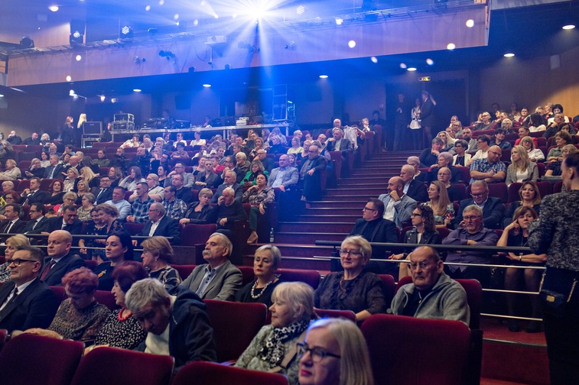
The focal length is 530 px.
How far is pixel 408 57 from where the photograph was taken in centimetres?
1047

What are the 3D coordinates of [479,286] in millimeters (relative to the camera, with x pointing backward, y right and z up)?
(-2538, 901, -443)

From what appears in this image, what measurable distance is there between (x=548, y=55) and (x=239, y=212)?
831cm

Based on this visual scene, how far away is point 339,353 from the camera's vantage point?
1.30 meters

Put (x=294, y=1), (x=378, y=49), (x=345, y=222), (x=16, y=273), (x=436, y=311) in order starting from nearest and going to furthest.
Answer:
(x=436, y=311) < (x=16, y=273) < (x=345, y=222) < (x=378, y=49) < (x=294, y=1)

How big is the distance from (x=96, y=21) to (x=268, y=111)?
18.7ft

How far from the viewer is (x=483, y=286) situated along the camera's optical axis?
3457 mm

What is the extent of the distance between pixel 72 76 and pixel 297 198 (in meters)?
8.96

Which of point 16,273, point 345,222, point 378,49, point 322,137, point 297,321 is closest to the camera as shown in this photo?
point 297,321

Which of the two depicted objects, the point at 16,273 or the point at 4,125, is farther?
the point at 4,125

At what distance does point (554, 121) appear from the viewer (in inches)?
273

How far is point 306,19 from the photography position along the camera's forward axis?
1079 cm

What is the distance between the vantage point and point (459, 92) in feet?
38.7

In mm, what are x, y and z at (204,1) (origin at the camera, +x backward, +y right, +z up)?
(-13900, -2230, 5012)

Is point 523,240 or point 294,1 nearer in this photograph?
point 523,240

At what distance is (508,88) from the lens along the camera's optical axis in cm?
1122

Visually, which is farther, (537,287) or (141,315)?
(537,287)

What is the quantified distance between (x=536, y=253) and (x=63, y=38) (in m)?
15.1

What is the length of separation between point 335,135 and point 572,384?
6.23m

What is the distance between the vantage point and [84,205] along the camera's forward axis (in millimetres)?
5789

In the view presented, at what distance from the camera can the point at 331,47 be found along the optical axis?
10.6 meters

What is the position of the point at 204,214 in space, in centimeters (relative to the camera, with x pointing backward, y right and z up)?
(-524, -84, -21)

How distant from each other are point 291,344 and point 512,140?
215 inches
